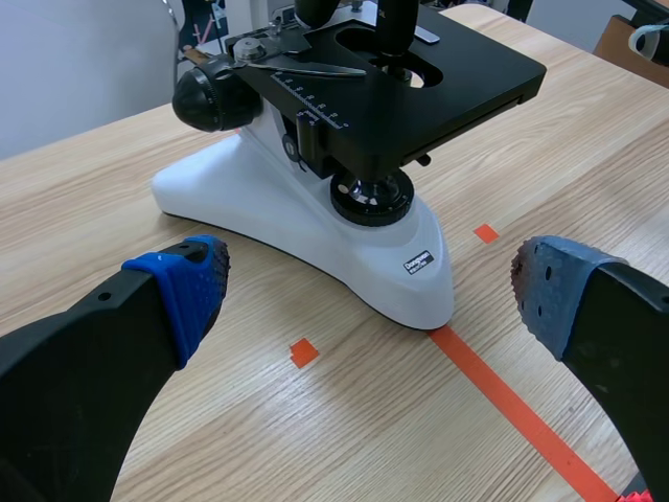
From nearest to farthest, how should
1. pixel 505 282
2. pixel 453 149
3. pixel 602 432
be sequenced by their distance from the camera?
pixel 602 432
pixel 505 282
pixel 453 149

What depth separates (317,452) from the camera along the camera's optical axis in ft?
0.918

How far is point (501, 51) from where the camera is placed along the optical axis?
0.262m

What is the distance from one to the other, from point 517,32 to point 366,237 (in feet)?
1.923

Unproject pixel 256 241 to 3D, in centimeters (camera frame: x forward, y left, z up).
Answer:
(39.2, 7.7, 1.7)

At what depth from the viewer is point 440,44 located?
26.8cm

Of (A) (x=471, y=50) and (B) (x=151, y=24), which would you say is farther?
(B) (x=151, y=24)

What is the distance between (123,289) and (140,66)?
1470 mm

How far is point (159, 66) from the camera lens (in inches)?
52.94

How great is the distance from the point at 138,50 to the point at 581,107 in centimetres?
126.5

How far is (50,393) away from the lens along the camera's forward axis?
66 millimetres

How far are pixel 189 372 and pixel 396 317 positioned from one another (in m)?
0.164

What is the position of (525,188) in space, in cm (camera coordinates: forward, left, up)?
(44.6, -20.4, 7.6)

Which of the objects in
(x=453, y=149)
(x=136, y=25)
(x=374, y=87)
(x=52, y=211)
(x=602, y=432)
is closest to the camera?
(x=374, y=87)

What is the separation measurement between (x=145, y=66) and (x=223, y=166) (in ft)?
3.859

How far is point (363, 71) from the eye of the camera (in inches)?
9.48

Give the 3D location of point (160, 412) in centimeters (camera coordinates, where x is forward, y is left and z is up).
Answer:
(29.4, 12.8, -11.1)

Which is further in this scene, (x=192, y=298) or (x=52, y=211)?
(x=52, y=211)

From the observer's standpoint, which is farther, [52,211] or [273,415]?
[52,211]

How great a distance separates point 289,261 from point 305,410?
0.448 feet

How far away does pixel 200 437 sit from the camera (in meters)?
0.284

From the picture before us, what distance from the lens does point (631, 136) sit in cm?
51.0

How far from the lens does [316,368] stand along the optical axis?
1.038ft
